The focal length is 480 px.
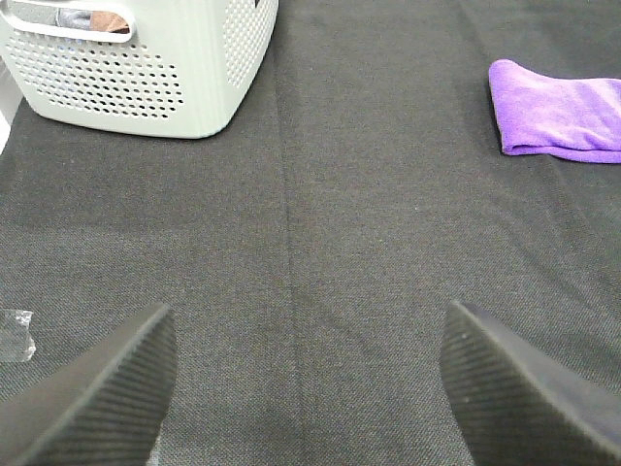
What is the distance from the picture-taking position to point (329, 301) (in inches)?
15.14

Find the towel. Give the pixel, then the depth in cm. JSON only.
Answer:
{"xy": [563, 118], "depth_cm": 52.1}

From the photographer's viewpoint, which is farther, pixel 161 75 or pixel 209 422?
pixel 161 75

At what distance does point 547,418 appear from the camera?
0.245 feet

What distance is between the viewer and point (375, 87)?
0.574 meters

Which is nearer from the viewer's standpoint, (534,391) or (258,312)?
(534,391)

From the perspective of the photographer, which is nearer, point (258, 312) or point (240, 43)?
point (258, 312)

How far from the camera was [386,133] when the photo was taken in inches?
20.49

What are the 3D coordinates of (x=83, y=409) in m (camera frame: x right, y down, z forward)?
(-0.034, 0.030, 0.074)

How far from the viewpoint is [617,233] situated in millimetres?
442

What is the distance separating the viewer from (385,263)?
1.346 feet

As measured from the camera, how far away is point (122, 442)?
0.293 ft

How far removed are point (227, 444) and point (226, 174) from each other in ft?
0.821

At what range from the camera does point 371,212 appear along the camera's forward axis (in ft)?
1.470

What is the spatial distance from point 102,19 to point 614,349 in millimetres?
540

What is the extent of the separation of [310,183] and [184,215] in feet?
0.402

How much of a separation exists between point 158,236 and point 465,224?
277mm

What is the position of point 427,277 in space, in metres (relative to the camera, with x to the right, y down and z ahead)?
(0.100, 0.055, 0.403)
